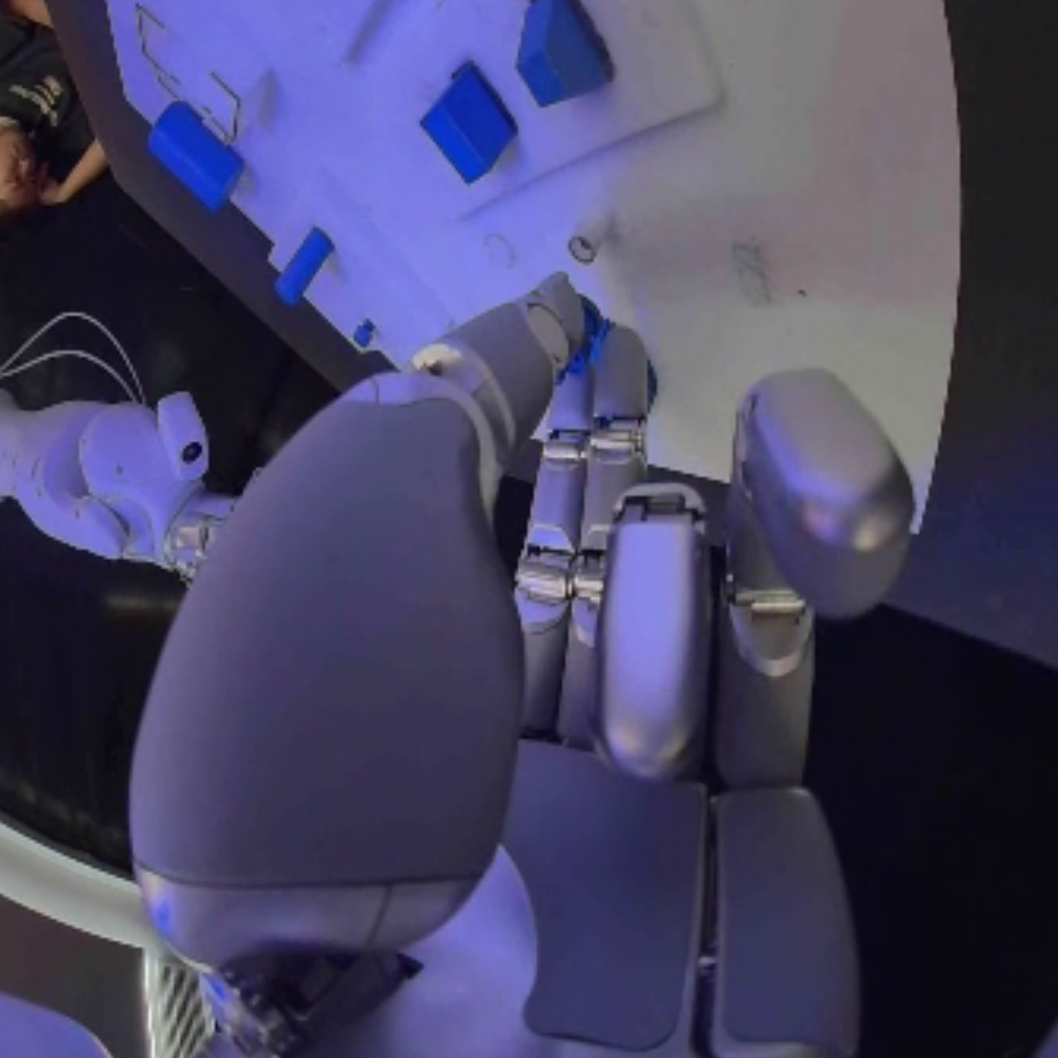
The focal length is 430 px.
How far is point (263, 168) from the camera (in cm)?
22.3
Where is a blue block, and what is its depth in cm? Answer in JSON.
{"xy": [468, 124], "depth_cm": 10.2}
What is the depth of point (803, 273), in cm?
9.6
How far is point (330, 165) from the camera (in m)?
0.189
